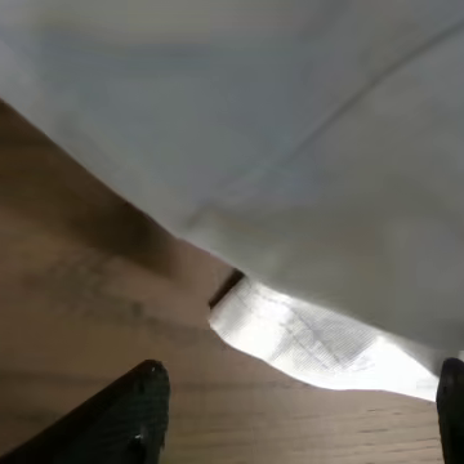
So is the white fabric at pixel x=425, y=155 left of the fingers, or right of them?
right
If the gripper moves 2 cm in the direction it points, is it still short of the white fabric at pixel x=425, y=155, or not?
yep
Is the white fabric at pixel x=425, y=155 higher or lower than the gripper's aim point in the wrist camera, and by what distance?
4.4 cm up
